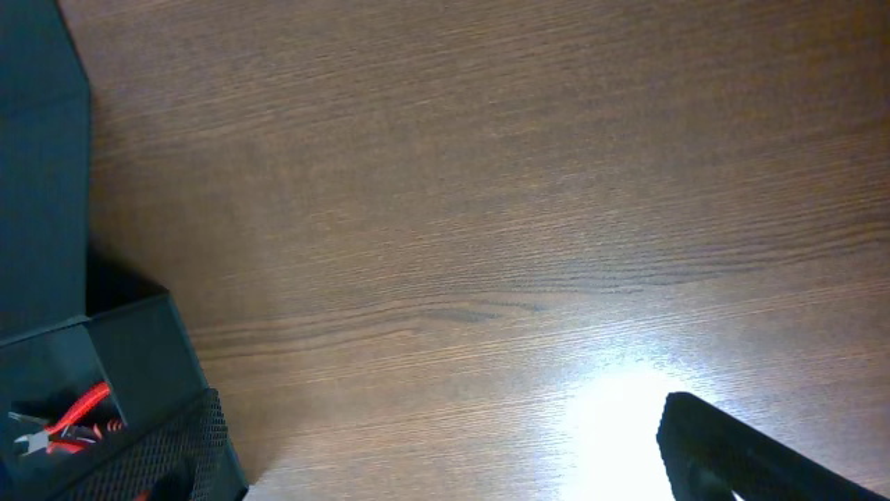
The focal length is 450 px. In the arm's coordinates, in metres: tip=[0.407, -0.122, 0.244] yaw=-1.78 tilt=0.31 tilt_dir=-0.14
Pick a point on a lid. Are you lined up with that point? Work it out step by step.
Lid: at (45, 89)
Spot straight below the gripper: (449, 254)
Offset right in the image ≈ -0.312 m
Offset up in the image ≈ 0.124 m
Image right, in the arm's axes = (cos(yaw), sin(yaw)) = (cos(-1.78), sin(-1.78)) = (-0.208, -0.978)
Image up, in the arm's axes = (-sin(yaw), cos(yaw)) = (0.978, -0.208)
Move = offset right × image right + offset up × image up = -0.312 × (-0.208, -0.978) + 0.124 × (0.978, -0.208) = (0.186, 0.279) m
Target = tip + move = (0.407, -0.122) + (0.186, 0.279) = (0.593, 0.157) m
Length of the move = √(0.186² + 0.279²) = 0.335 m
Lined up (within 0.02 m)? 0.335 ≥ 0.02, so no
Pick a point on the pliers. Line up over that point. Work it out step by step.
Pliers: at (50, 439)
Spot straight below the gripper: (449, 254)
Offset right in the image ≈ -0.312 m
Offset up in the image ≈ -0.148 m
Image right, in the arm's axes = (cos(yaw), sin(yaw)) = (cos(-1.78), sin(-1.78)) = (-0.208, -0.978)
Image up, in the arm's axes = (-sin(yaw), cos(yaw)) = (0.978, -0.208)
Move = offset right × image right + offset up × image up = -0.312 × (-0.208, -0.978) + (-0.148) × (0.978, -0.208) = (-0.080, 0.336) m
Target = tip + move = (0.407, -0.122) + (-0.080, 0.336) = (0.327, 0.214) m
Length of the move = √((-0.080)² + 0.336²) = 0.345 m
Lined up before moving (within 0.02 m)? 0.345 ≥ 0.02, so no
